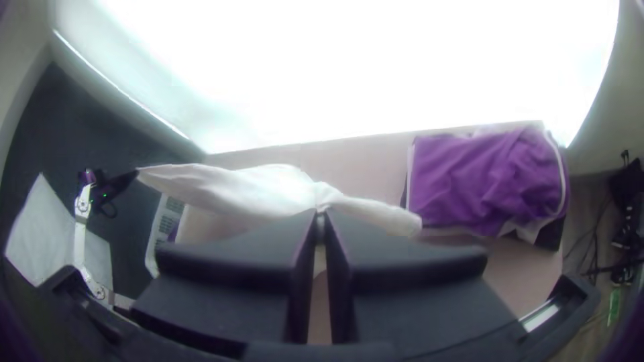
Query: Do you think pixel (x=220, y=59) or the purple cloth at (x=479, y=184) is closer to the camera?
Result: the purple cloth at (x=479, y=184)
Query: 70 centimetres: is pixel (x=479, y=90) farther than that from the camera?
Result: no
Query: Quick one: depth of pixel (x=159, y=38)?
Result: approximately 52.5 centimetres
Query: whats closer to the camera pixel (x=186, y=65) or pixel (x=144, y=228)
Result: pixel (x=186, y=65)
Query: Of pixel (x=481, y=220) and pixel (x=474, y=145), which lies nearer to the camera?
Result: pixel (x=481, y=220)
